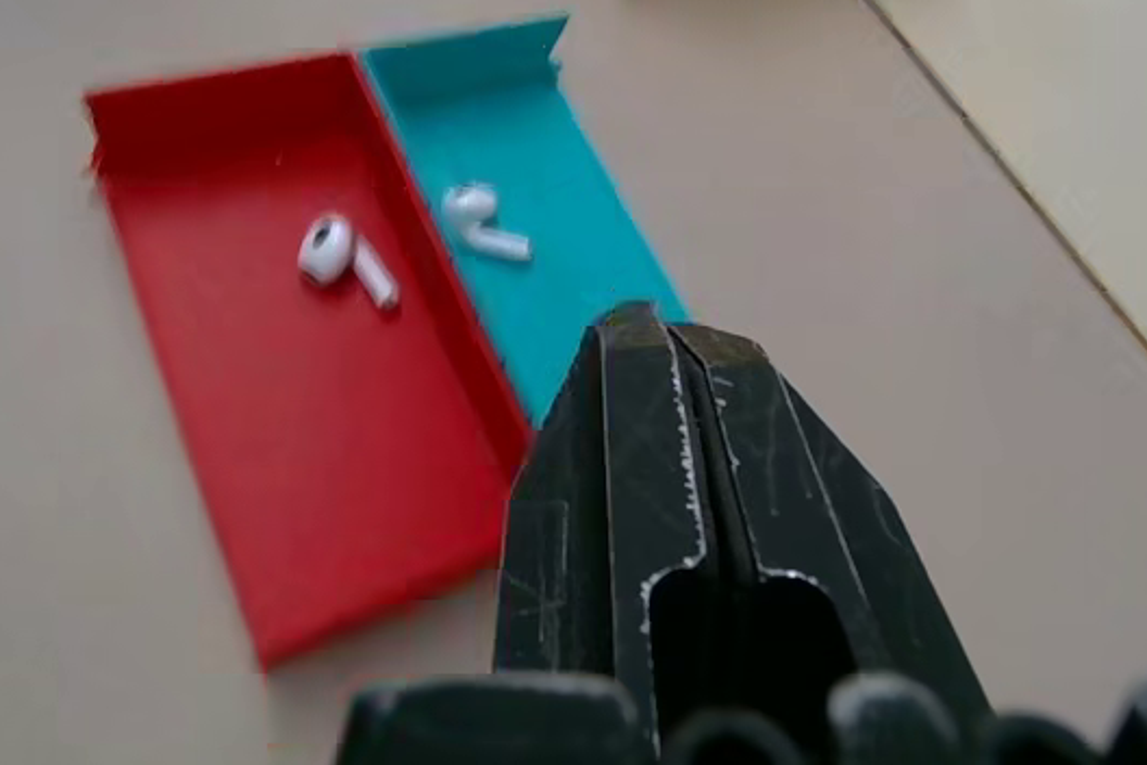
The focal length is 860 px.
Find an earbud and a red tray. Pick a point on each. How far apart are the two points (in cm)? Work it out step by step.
Earbud: at (333, 248), depth ~ 23.3 cm
Red tray: at (357, 433), depth ~ 22.3 cm
Offset across the image ~ 5.0 cm
Depth offset = 23.3 - 22.3 = 1.0 cm
Total distance = sqrt(offset across the image**2 + depth offset**2) = sqrt(5.0**2 + 1.0**2) = 5.1 cm
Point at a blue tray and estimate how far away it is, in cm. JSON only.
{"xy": [476, 107], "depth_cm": 28.6}
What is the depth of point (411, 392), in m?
0.232
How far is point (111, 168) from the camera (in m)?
0.233
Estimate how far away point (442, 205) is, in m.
0.263
